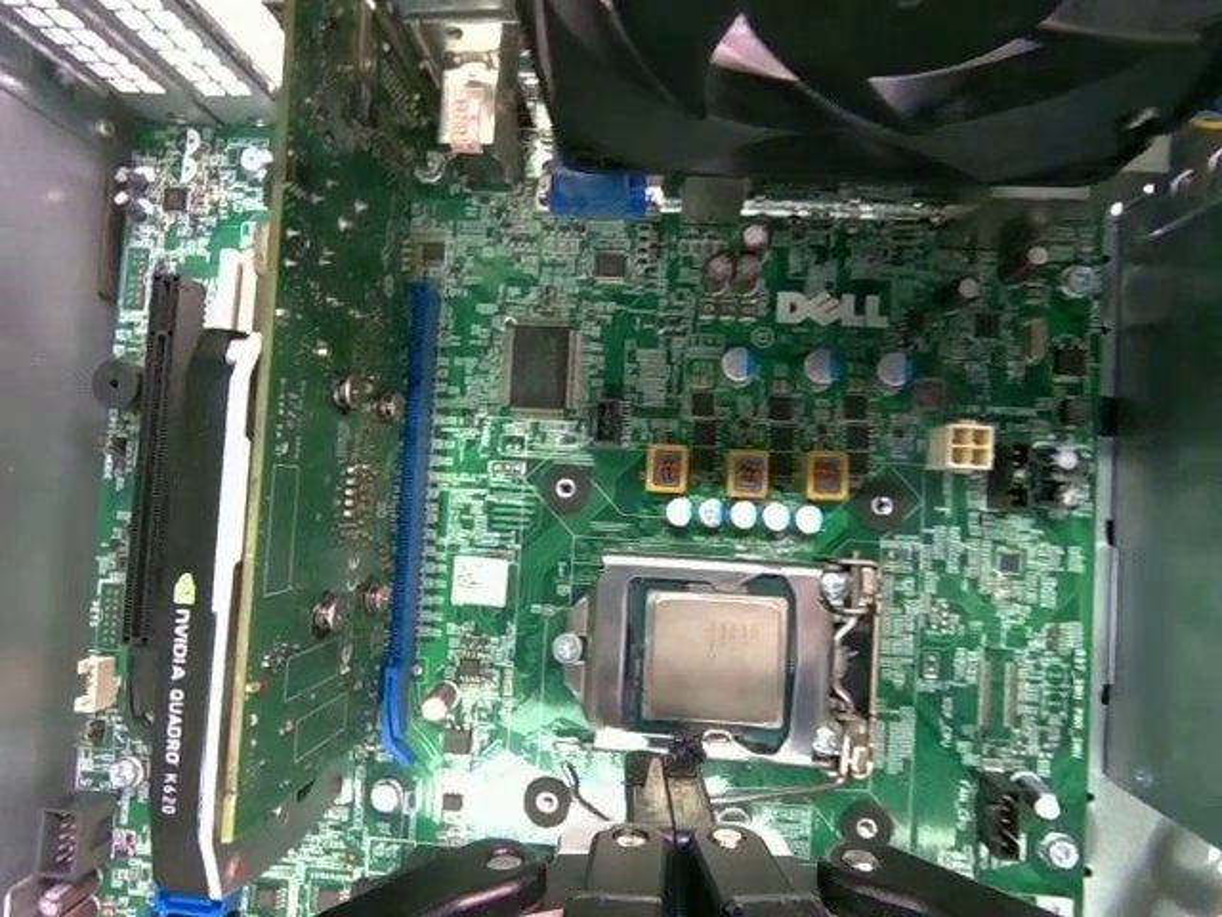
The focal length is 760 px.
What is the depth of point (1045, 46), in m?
0.111
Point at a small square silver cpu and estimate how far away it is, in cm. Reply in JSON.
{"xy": [715, 644], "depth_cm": 17.3}
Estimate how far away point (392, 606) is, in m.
0.172
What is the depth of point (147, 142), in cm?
19.4
